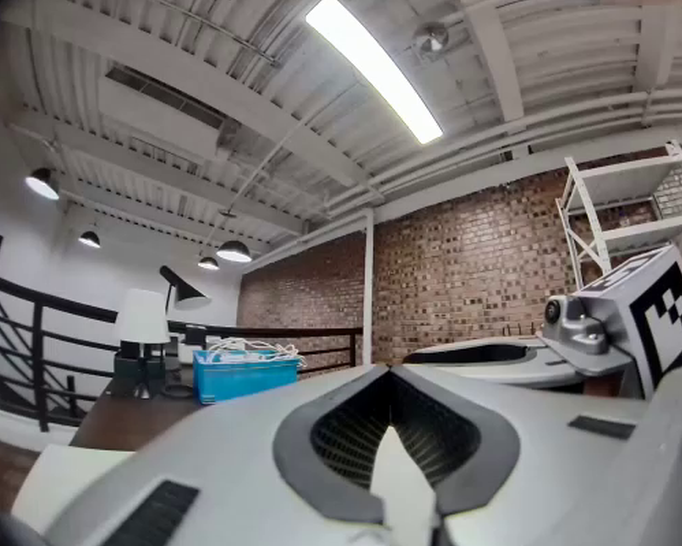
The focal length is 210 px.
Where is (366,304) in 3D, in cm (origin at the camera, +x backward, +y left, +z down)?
(-238.2, -29.9, 37.0)

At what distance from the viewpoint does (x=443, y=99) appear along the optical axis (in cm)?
131.8

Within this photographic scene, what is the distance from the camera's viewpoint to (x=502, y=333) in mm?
1404

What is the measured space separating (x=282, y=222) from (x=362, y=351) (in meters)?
2.548

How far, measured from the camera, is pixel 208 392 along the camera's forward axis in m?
0.606

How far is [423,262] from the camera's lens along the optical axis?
2.085 metres

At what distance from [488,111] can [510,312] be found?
6.190ft

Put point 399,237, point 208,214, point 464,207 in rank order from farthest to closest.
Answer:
point 208,214 → point 399,237 → point 464,207

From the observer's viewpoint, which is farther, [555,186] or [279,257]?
[279,257]

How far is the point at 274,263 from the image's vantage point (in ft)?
14.806

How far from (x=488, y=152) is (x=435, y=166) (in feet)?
1.750

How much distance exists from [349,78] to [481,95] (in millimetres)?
1162

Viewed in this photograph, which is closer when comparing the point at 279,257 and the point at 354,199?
the point at 354,199

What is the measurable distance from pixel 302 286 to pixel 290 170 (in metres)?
1.870

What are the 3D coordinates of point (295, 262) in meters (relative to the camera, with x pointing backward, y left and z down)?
(-3.889, 0.848, -0.202)

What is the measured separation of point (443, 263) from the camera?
75.55 inches

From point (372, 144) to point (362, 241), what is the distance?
49.50 inches

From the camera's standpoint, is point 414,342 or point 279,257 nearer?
point 414,342

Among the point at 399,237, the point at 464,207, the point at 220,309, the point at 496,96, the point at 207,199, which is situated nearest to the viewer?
the point at 496,96

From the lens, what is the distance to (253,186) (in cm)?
287.1

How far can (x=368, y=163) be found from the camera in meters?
2.307

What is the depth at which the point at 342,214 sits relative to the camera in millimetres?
3075

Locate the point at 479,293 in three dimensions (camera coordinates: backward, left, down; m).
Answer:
(-1.613, -1.245, 0.200)
